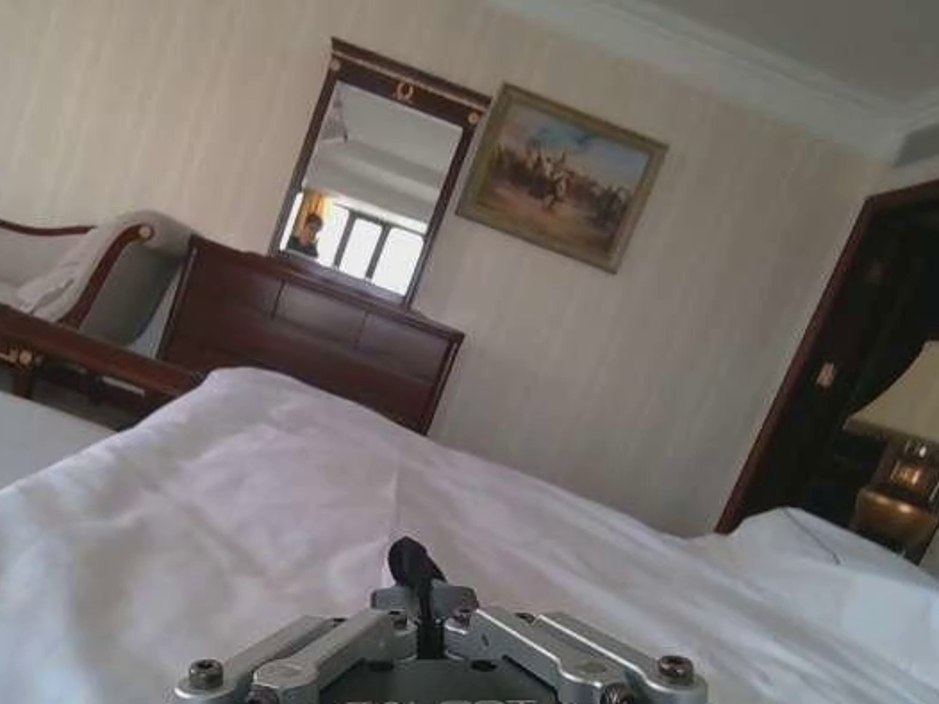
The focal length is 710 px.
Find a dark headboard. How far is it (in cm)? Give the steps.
Location: (247, 308)
Edge pixels: (175, 297), (449, 372)
Size in the image = √((449 − 175)² + (372 − 297)²) = 284 px
Physical size ≈ 114.3 cm
Depth = focal length × physical size ÷ size in the image = 710 × 114.3 ÷ 284 = 285.8 cm
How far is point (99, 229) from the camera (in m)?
2.740
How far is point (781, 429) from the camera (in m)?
3.253
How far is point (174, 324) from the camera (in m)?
2.823
